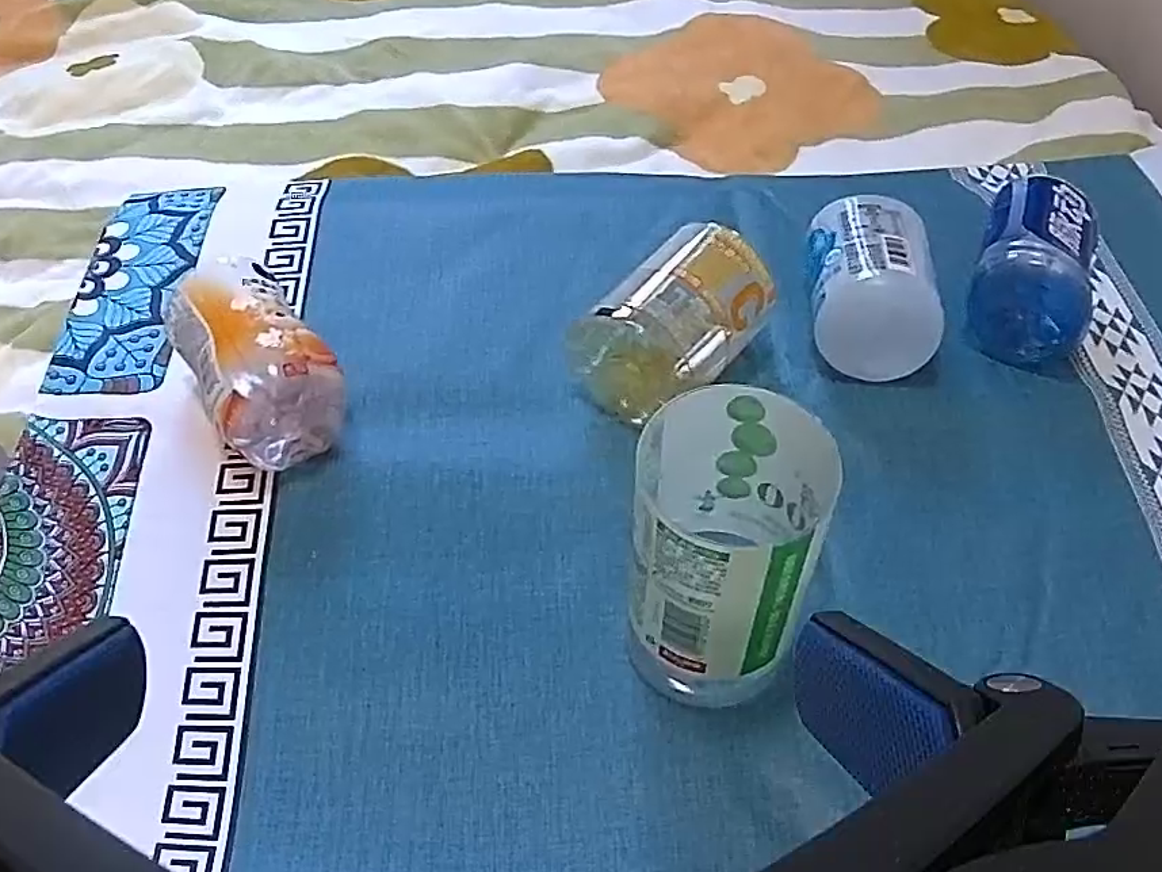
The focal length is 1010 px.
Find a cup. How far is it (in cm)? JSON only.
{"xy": [730, 546], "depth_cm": 28.3}
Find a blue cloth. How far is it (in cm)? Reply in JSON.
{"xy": [490, 539], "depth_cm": 41.5}
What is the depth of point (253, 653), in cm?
38.6
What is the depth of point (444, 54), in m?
1.045
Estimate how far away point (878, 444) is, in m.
0.435
